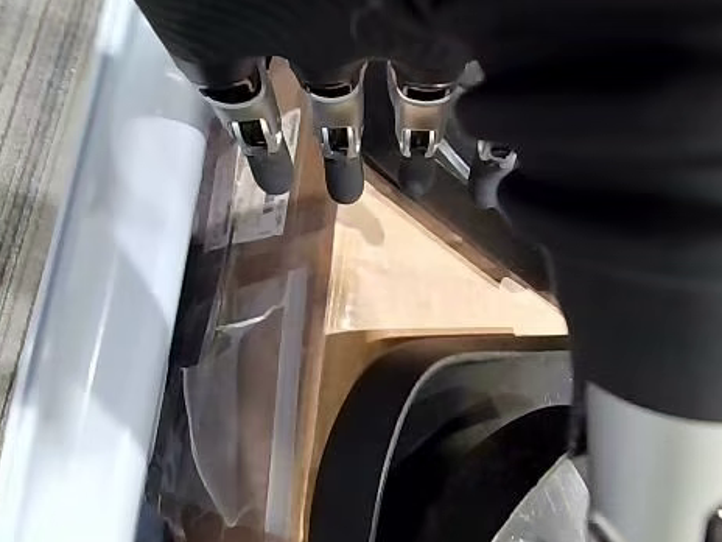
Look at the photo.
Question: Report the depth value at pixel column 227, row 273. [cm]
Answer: 35.7 centimetres.

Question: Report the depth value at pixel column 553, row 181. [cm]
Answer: 6.3 centimetres.

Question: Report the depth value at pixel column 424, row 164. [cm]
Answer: 16.9 centimetres.

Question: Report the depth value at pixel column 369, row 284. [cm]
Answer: 27.8 centimetres.

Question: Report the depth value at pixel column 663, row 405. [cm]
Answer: 6.1 centimetres.

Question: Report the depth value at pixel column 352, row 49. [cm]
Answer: 8.4 centimetres.

